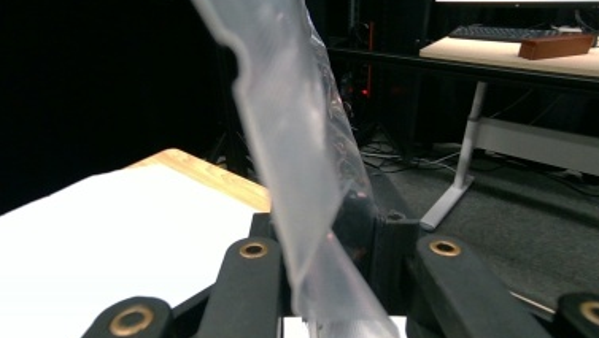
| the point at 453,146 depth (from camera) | 197.3 cm |
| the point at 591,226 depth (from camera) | 144.8 cm |
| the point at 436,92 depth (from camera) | 181.7 cm |
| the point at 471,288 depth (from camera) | 6.2 cm |
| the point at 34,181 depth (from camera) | 116.9 cm |
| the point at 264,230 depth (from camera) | 8.9 cm |
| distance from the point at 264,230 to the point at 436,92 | 192.1 cm |
